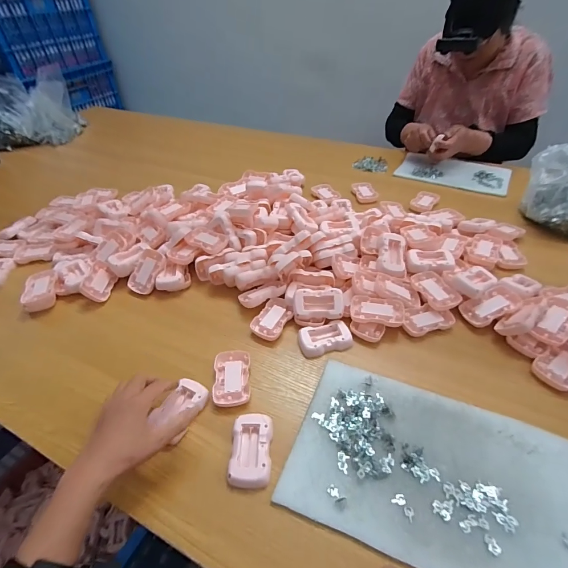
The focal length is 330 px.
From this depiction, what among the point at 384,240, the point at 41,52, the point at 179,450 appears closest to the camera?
the point at 179,450

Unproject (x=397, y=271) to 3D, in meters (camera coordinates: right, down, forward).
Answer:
(0.212, -0.023, 0.613)

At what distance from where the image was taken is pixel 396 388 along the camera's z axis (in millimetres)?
476

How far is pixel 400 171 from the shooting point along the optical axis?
3.246 ft

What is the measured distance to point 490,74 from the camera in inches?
39.17

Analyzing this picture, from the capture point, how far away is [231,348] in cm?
54.8

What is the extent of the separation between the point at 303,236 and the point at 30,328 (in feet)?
1.72

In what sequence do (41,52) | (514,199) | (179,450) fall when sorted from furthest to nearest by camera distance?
(41,52) → (514,199) → (179,450)

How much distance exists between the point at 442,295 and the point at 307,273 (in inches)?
9.49

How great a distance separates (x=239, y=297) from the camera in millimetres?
611

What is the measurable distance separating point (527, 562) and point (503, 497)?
0.06 metres

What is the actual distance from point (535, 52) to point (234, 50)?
131.2 cm

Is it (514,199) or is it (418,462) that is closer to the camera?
(418,462)

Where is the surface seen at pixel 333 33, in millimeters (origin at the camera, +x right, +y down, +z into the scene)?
(222, -1127, 1486)

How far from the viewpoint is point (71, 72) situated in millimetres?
1682

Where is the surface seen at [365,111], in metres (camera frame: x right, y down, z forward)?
(0.386, -0.819, 1.565)

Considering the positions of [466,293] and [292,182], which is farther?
[292,182]

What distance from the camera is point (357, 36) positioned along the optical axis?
1457mm

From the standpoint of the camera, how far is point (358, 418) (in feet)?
1.45

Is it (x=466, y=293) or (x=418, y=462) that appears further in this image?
(x=466, y=293)

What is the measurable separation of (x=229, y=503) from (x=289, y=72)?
5.926 feet

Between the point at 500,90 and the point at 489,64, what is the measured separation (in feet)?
0.27

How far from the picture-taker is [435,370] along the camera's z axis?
0.52m
